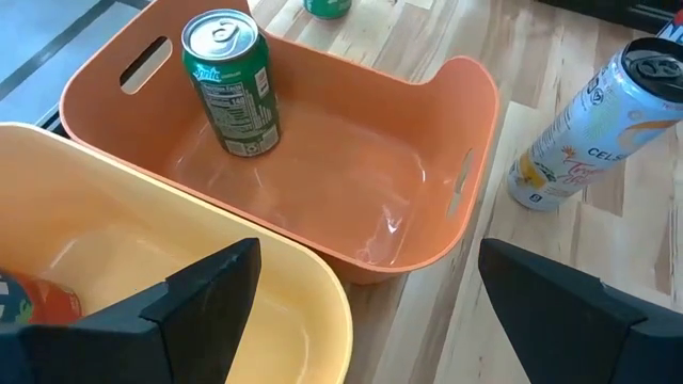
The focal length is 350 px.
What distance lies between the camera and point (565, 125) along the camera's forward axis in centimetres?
26.0

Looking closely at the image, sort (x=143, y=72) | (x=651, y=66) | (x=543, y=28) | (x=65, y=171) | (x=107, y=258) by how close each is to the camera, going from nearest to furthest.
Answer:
(x=651, y=66) → (x=65, y=171) → (x=107, y=258) → (x=143, y=72) → (x=543, y=28)

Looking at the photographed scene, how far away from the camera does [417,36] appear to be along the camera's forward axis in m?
0.443

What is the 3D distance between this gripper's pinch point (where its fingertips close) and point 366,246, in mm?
205

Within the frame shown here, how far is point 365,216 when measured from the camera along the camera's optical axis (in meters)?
0.325

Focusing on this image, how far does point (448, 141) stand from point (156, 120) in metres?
0.258

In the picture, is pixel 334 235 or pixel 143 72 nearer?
pixel 334 235

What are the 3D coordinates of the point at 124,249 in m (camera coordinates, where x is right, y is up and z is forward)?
(-0.192, -0.047, 0.301)

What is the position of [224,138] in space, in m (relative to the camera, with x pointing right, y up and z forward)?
(-0.110, 0.053, 0.320)

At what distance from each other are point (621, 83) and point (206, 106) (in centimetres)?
29.4

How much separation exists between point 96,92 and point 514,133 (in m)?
0.388

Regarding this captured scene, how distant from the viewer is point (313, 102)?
14.21 inches

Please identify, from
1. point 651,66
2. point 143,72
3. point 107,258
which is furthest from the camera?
point 143,72

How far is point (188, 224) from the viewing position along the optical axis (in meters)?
0.232

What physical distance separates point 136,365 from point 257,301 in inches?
9.59

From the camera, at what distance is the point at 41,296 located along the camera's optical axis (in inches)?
8.87

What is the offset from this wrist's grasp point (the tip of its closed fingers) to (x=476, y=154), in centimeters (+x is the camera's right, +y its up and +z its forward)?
(7.9, 4.7, 12.2)

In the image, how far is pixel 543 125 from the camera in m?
0.387

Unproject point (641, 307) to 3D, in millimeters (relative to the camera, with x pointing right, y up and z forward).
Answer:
(55, -21, 64)

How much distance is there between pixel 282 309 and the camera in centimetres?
28.1

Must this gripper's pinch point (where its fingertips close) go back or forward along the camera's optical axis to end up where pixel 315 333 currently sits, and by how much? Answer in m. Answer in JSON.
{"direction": "forward", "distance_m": 0.157}

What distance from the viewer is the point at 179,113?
0.331 metres

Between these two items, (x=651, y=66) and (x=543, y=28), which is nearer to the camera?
(x=651, y=66)

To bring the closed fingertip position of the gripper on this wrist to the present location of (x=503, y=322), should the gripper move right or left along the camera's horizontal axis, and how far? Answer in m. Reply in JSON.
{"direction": "right", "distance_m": 0.034}

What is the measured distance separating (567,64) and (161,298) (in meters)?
0.519

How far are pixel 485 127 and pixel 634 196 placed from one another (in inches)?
9.38

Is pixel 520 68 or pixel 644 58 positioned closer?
pixel 644 58
